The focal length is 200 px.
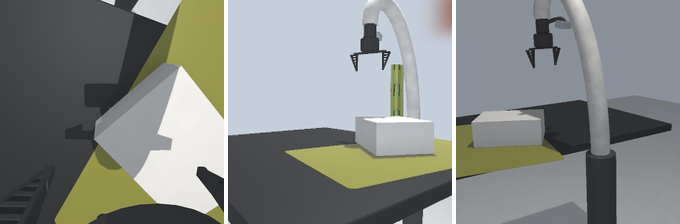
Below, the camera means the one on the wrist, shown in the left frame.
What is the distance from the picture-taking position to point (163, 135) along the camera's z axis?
0.32 m

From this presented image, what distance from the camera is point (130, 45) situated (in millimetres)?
368

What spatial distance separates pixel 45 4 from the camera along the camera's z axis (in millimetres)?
343

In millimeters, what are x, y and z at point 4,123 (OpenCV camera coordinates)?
(-217, 23, 398)

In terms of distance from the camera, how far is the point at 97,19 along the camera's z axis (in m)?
0.35

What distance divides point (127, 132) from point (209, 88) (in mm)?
194

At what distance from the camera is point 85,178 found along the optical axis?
0.44 m

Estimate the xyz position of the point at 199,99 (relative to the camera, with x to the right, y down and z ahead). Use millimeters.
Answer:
(127, -18, 307)

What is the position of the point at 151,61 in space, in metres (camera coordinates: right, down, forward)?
(0.072, -0.093, 0.377)

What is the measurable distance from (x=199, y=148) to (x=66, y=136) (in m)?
0.24

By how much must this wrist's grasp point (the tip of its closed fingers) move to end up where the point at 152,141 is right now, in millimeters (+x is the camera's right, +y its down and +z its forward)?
(53, 5, 178)

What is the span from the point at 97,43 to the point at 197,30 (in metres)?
0.18

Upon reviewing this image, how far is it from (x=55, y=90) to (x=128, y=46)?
0.16m

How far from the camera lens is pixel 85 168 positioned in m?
0.43

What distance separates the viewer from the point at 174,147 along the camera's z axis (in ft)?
1.07

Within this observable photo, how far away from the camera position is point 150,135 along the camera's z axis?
12.59 inches

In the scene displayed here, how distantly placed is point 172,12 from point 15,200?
1333mm

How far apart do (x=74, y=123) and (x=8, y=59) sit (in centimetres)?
17.1

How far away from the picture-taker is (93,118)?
1.324 feet
